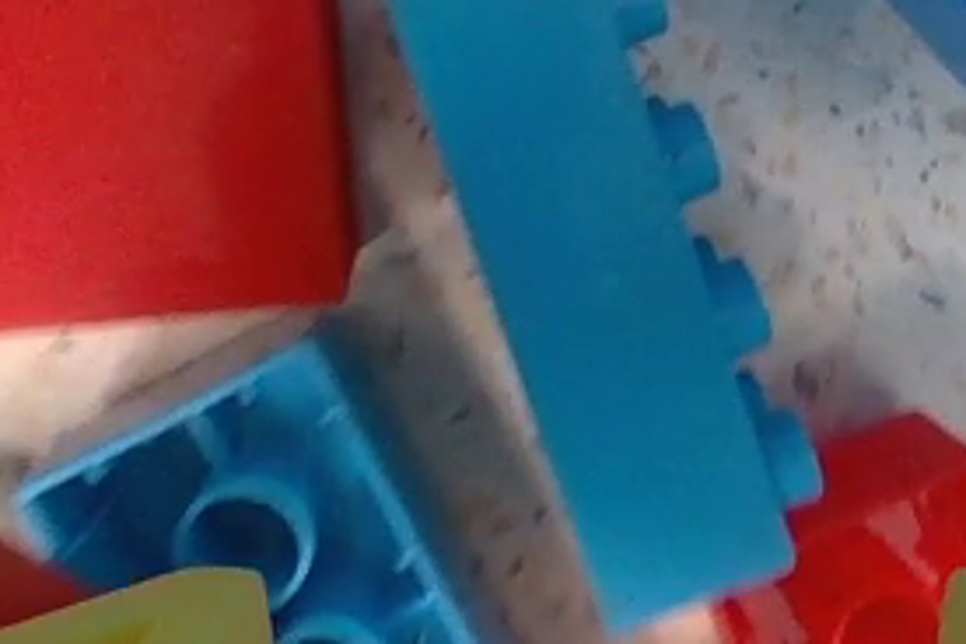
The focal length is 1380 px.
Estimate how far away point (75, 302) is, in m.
0.12
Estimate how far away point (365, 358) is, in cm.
15.3
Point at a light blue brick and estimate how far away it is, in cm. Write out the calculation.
Location: (628, 320)
Edge pixels: (499, 311), (697, 241)
Apparent span = √((697 − 499)² + (311 − 241)²) = 210 px
Real span ≈ 1.9 cm
Depth = focal length × real span / apparent span = 1380 × 1.9 / 210 = 12.5 cm
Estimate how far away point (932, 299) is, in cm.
16.1
